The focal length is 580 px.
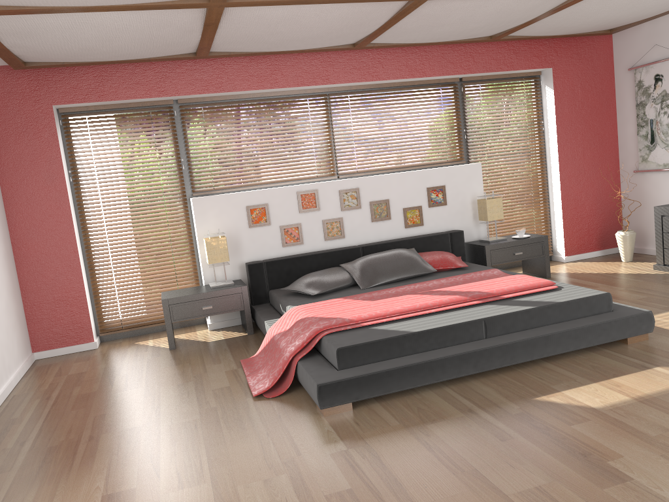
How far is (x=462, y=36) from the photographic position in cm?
518

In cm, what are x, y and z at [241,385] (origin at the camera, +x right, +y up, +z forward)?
(-59, -86, 370)

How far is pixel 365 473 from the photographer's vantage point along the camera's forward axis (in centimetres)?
243

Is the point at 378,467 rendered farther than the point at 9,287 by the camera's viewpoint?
No

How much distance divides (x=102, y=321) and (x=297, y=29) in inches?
122

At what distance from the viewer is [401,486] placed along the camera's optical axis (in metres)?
2.30

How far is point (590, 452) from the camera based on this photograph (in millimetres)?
2384

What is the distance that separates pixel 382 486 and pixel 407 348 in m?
1.08

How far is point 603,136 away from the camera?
6414 millimetres

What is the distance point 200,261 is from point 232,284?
449 millimetres

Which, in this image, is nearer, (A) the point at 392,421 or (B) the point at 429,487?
(B) the point at 429,487

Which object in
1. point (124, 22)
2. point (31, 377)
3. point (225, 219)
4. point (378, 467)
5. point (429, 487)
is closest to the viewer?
point (429, 487)

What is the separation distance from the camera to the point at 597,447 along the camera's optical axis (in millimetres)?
2418

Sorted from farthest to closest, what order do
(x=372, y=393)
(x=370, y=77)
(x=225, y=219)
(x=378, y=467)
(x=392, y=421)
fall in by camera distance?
(x=370, y=77)
(x=225, y=219)
(x=372, y=393)
(x=392, y=421)
(x=378, y=467)

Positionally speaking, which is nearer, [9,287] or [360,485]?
[360,485]

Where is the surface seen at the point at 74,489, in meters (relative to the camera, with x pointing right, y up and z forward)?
(-1.17, -1.07, 2.60)

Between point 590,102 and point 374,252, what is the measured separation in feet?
10.00

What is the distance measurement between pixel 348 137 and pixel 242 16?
2.07 meters

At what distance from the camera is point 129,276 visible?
5291mm

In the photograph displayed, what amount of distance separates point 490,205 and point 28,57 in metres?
4.14

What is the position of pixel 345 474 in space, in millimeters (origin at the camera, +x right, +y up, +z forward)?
(46, -942, 2447)

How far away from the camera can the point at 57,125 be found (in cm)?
490

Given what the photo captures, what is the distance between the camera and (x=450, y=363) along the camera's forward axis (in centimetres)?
322
